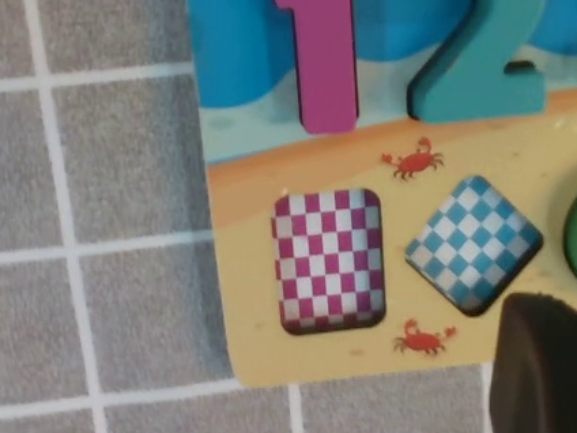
What's the z-distance of point (117, 294) from the camera? Use mm.
190mm
Could you estimate how far point (418, 368) is from the camera? Use mm.
196mm
camera to point (351, 115) distance pls
Use mm.
169mm
What's the depth to point (129, 180)? Use mm.
182mm
distance camera point (441, 78)
Use mm.
167mm
Looking at this photo, what's the depth of point (117, 375)? Use mm.
198mm
Distance of point (501, 159) from the lens? Use mm.
183mm
I need the actual distance from point (117, 294) to point (501, 159), not the on-screen one. Use mm.
91mm
